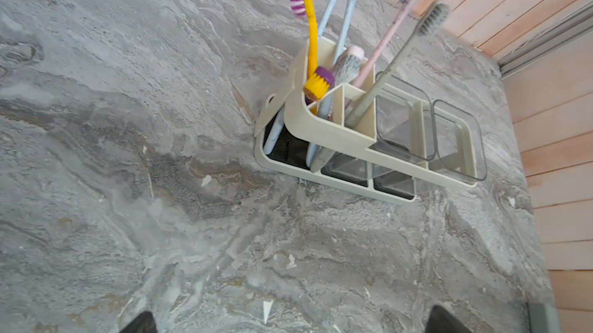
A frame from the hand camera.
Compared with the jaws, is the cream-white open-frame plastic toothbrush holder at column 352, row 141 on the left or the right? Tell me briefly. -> right
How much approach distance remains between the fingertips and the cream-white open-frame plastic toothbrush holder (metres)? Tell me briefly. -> 0.15 metres along the approach axis.
